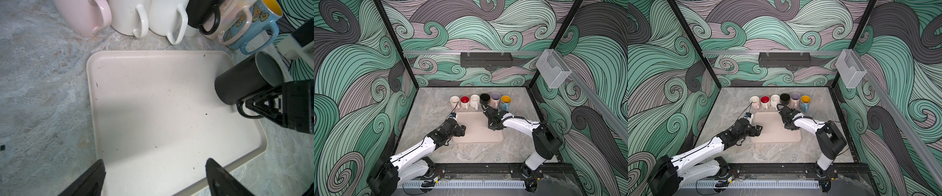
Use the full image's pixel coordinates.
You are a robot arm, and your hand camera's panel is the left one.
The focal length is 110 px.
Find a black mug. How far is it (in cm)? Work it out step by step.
Location: (243, 81)
Opposite edges: (239, 62), (254, 93)
Size in the image = sqrt((254 - 239)**2 + (93 - 62)**2) = 34 px
Physical size ~ 6.7 cm
Depth = focal length * physical size / size in the image = 110 * 6.7 / 34 = 21.7 cm
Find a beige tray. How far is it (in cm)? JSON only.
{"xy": [152, 101], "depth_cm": 22.2}
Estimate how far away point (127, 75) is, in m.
0.221
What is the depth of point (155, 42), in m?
0.273
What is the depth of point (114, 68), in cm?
21.7
